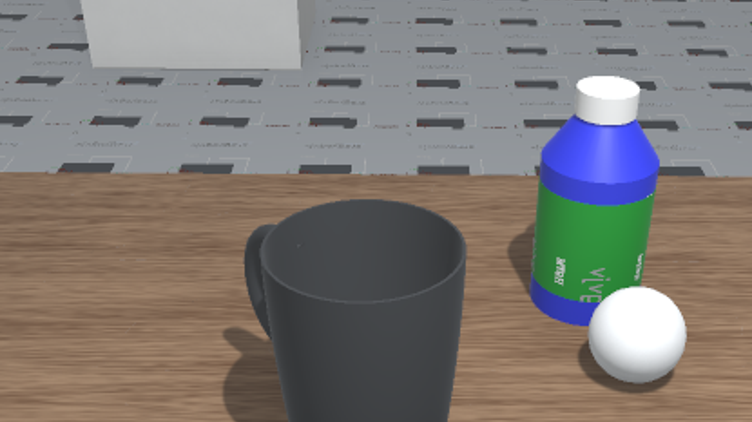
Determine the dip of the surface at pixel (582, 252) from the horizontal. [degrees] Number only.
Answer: 90
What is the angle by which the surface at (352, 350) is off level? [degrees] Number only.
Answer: 88
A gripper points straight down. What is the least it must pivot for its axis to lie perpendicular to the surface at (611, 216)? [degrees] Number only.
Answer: 90
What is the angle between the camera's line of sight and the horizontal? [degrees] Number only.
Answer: 28
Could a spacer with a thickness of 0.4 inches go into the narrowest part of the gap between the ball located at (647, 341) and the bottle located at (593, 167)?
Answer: yes
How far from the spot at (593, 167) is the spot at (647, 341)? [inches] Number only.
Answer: 3.4
